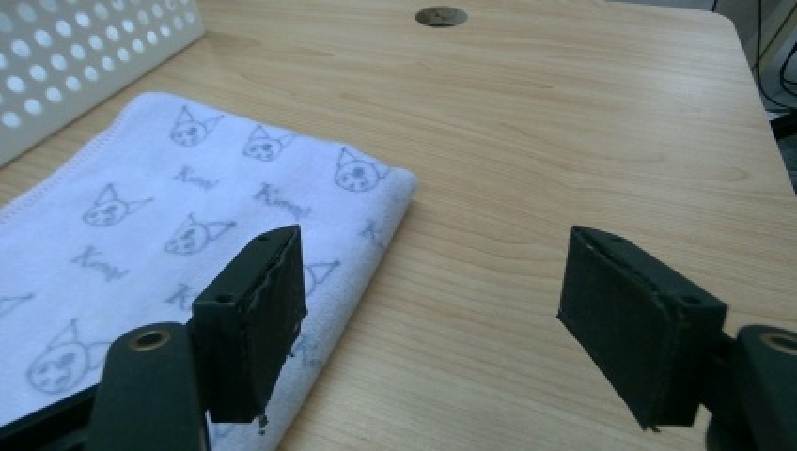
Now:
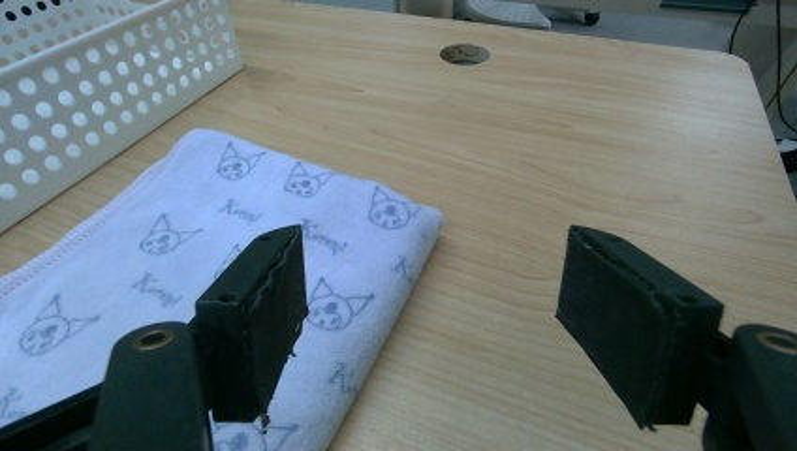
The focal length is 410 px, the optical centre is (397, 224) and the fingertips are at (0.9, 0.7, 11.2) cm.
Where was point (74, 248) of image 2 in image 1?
[7, 223]
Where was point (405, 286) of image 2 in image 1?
[374, 252]
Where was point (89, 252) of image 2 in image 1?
[25, 226]
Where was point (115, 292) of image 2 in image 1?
[53, 267]
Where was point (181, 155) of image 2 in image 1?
[130, 120]
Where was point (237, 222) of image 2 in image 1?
[192, 190]
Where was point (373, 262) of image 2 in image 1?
[339, 227]
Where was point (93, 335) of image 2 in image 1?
[25, 315]
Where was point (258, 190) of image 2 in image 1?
[215, 156]
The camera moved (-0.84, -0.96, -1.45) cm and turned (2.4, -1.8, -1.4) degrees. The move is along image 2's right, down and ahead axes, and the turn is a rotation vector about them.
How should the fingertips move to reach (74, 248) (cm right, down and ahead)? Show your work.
Match in image 1: (7, 223)
Lens distortion: small
Without the rotation = (7, 223) rotated by (-2.4, 1.8, 1.4) degrees = (31, 231)
Parallax in x = 31 − 74 = -43 px
Pixels from centre = 31 − 397 = -366 px
Depth = (focal length × move right − pixels from centre × move ahead) / parallax = (410 × (-0.84) − (-366) × (-1.45)) / (-43) = (-344.4 − 530.7) / (-43) = -875.1 / (-43) = 20.4 cm
Right of the camera ≈ -16.3 cm
Down from the camera ≈ 1.2 cm
From the fingertips = (right, down, depth) − fingertips = (-16.3, 1.2, 20.4) − (0.9, 0.7, 11.2) = (-17.2, 0.5, 9.2) cm
Between the fingers? no
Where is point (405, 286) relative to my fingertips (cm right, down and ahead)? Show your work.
Match in image 1: (374, 252)
Lens distortion: small
Without the rotation = (374, 252) rotated by (-2.4, 1.8, 1.4) degrees = (386, 269)
Parallax in x = 386 − 405 = -19 px
Pixels from centre = 386 − 397 = -11 px
Depth = (focal length × move right − pixels from centre × move ahead) / parallax = (410 × (-0.84) − (-11) × (-1.45)) / (-19) = (-344.4 − 15.95) / (-19) = -360.35 / (-19) = 19.0 cm
Right of the camera = (x − centre x) × depth / focal length = (405 − 397) × 19.0 / 410 = 0.4 cm
Down from the camera = (y − centre y) × depth / focal length = (286 − 224) × 19.0 / 410 = 2.9 cm
From the fingertips = (right, down, depth) − fingertips = (0.4, 2.9, 19.0) − (0.9, 0.7, 11.2) = (-0.5, 2.2, 7.8) cm
Between the fingers? no
